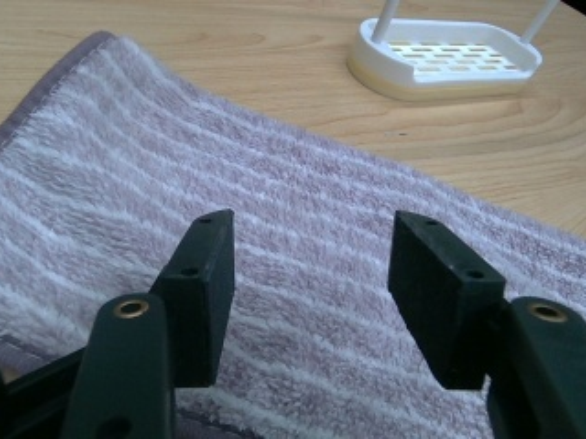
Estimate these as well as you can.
Find the towel. Give the pixel, then the depth in cm. (Use "unknown" if it's out of view.)

(x=160, y=183), 17.5 cm

